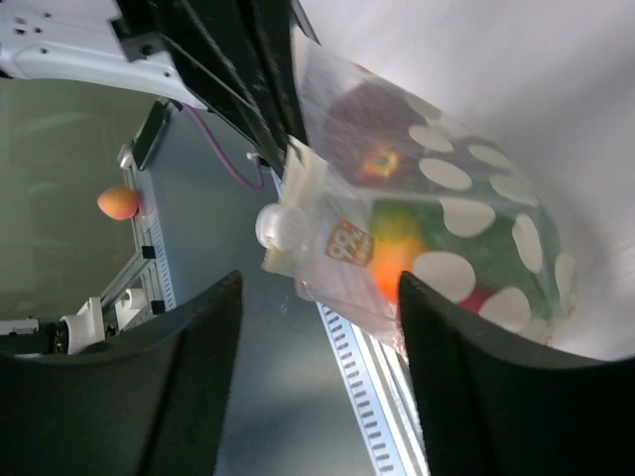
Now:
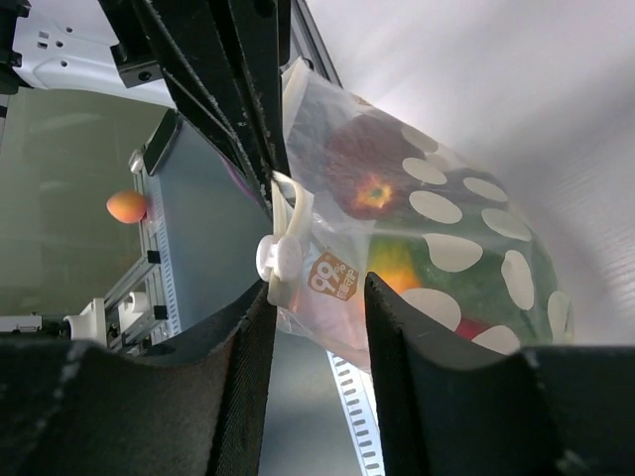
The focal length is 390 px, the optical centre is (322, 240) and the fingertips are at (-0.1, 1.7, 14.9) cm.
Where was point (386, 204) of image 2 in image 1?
[392, 172]
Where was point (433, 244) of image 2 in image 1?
[447, 208]
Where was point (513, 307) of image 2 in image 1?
[523, 270]
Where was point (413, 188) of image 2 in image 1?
[420, 156]
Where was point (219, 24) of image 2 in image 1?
out of view
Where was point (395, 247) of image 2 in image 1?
[399, 217]
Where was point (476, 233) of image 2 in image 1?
[486, 199]
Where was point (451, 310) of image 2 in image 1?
[466, 274]
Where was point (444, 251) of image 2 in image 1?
[458, 215]
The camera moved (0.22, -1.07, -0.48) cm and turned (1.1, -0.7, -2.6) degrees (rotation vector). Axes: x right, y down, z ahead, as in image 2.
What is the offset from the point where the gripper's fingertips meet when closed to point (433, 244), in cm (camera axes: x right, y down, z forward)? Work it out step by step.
Same point in image 1: (447, 208)
Lens distortion: small
Without the rotation = (447, 208) rotated by (-1.1, 0.7, 2.6) degrees = (453, 221)
Parallax in y = 221 − 244 = -23 px
Pixels from centre = 221 − 240 = -19 px
Depth = (focal length × move down − pixels from centre × move ahead) ÷ parallax = (390 × (-1.07) − (-19) × (-0.48)) ÷ (-23) = (-417.3 − 9.12) ÷ (-23) = -426.42 ÷ (-23) = 18.5 cm
Right of the camera = (x − centre x) × depth ÷ focal length = (433 − 322) × 18.5 ÷ 390 = 5.3 cm
Down from the camera = (y − centre y) × depth ÷ focal length = (244 − 240) × 18.5 ÷ 390 = 0.2 cm
Offset = (right, down, depth) − fingertips = (5.3, 0.2, 18.5) − (-0.1, 1.7, 14.9) = (5.4, -1.5, 3.6) cm
Would closing now pinch that exact spot? no
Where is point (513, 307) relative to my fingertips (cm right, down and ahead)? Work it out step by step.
Same point in image 1: (523, 270)
Lens distortion: small
Without the rotation = (523, 270) rotated by (-1.1, 0.7, 2.6) degrees = (528, 287)
Parallax in y = 287 − 307 = -20 px
Pixels from centre = 287 − 240 = 47 px
Depth = (focal length × move down − pixels from centre × move ahead) ÷ parallax = (390 × (-1.07) − 47 × (-0.48)) ÷ (-20) = (-417.3 − (-22.56)) ÷ (-20) = -394.74 ÷ (-20) = 19.7 cm
Right of the camera ≈ 9.8 cm
Down from the camera ≈ 3.4 cm
Offset = (right, down, depth) − fingertips = (9.8, 3.4, 19.7) − (-0.1, 1.7, 14.9) = (9.9, 1.7, 4.8) cm
Would closing now pinch that exact spot? no
